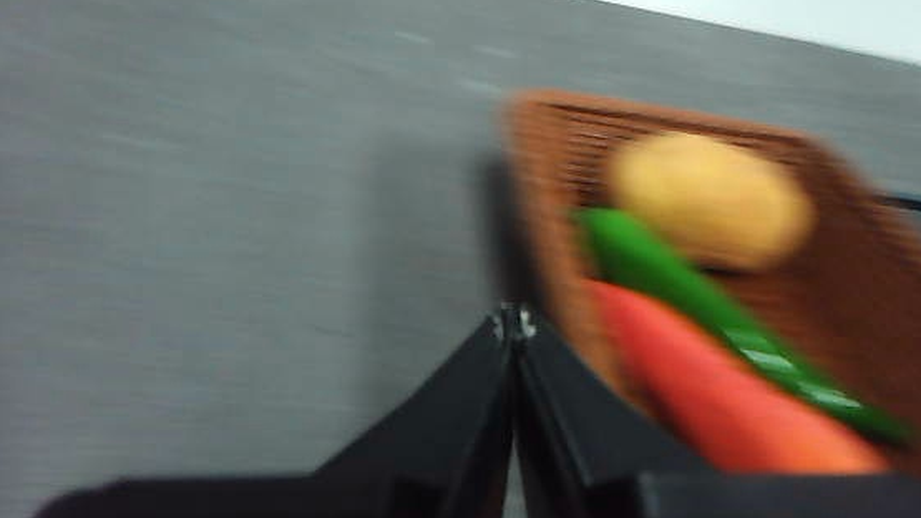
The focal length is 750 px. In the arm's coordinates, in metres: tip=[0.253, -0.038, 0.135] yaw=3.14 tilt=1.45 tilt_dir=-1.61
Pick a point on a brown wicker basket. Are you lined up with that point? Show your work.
Brown wicker basket: at (900, 279)
Going straight down, the gripper lands: below the image
Error right in the image ≈ 0.201 m
Error up in the image ≈ 0.177 m
Image right, in the arm's axes = (cos(yaw), sin(yaw)) = (cos(3.14), sin(3.14)) = (-1.000, 0.002)
Image up, in the arm's axes = (-sin(yaw), cos(yaw)) = (-0.002, -1.000)
Move = error right · image right + error up · image up = 0.201 · (-1.000, 0.002) + 0.177 · (-0.002, -1.000) = (-0.201, -0.177) m
Goal = tip + move = (0.253, -0.038) + (-0.201, -0.177) = (0.052, -0.215) m
Length of the move = √((-0.201)² + (-0.177)²) = 0.268 m
Lined up (within 0.02 m)? 0.268 ≥ 0.02, so no
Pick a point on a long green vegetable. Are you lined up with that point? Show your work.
Long green vegetable: at (701, 302)
Going straight down, the gripper lands: below the image
Error right in the image ≈ 0.104 m
Error up in the image ≈ 0.146 m
Image right, in the arm's axes = (cos(yaw), sin(yaw)) = (cos(3.14), sin(3.14)) = (-1.000, 0.002)
Image up, in the arm's axes = (-sin(yaw), cos(yaw)) = (-0.002, -1.000)
Move = error right · image right + error up · image up = 0.104 · (-1.000, 0.002) + 0.146 · (-0.002, -1.000) = (-0.104, -0.146) m
Goal = tip + move = (0.253, -0.038) + (-0.104, -0.146) = (0.149, -0.184) m
Length of the move = √((-0.104)² + (-0.146)²) = 0.179 m
Lined up (within 0.02 m)? 0.179 ≥ 0.02, so no
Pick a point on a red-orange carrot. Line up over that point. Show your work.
Red-orange carrot: at (726, 395)
Going straight down, the gripper lands: below the image
Error right in the image ≈ 0.099 m
Error up in the image ≈ 0.091 m
Image right, in the arm's axes = (cos(yaw), sin(yaw)) = (cos(3.14), sin(3.14)) = (-1.000, 0.002)
Image up, in the arm's axes = (-sin(yaw), cos(yaw)) = (-0.002, -1.000)
Move = error right · image right + error up · image up = 0.099 · (-1.000, 0.002) + 0.091 · (-0.002, -1.000) = (-0.099, -0.091) m
Goal = tip + move = (0.253, -0.038) + (-0.099, -0.091) = (0.154, -0.129) m
Length of the move = √((-0.099)² + (-0.091)²) = 0.134 m
Already lined up (within 0.02 m)? 0.134 ≥ 0.02, so no
